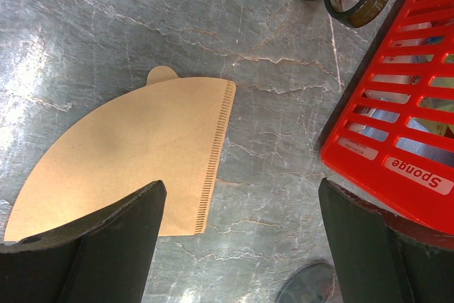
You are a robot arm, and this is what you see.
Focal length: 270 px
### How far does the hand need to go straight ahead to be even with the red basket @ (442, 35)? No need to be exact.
That'd be 9 centimetres.

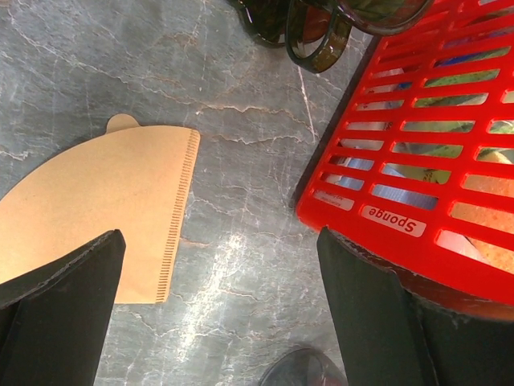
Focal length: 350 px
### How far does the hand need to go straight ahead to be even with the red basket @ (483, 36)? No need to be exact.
That'd be 11 centimetres.

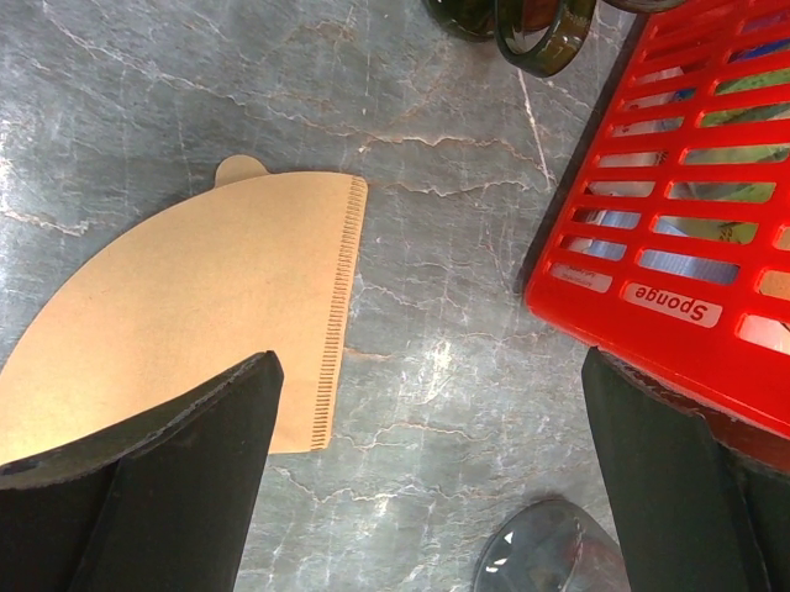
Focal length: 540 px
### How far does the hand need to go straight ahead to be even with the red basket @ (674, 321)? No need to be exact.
That'd be 3 centimetres.

